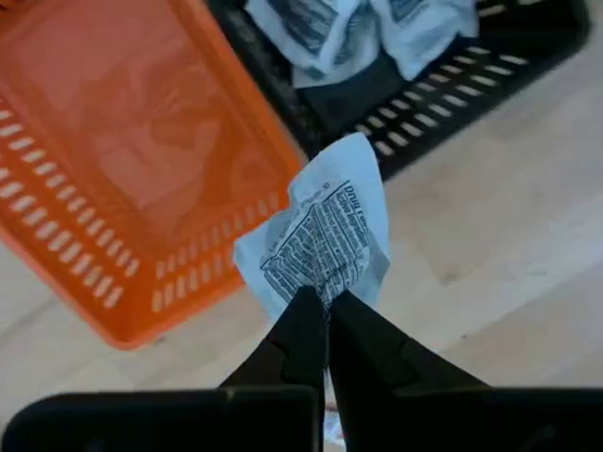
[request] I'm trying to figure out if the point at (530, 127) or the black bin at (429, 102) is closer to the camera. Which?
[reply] The black bin at (429, 102) is closer to the camera.
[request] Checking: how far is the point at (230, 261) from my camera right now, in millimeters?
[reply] It's roughly 178 mm from the lens.
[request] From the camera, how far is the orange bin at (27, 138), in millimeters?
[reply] I'd estimate 181 mm.
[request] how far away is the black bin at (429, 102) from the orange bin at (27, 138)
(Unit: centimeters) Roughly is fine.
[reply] About 18 cm apart.
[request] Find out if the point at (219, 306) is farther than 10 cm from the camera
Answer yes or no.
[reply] Yes.
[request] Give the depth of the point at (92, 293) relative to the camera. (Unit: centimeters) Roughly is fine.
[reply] That's 18 cm.
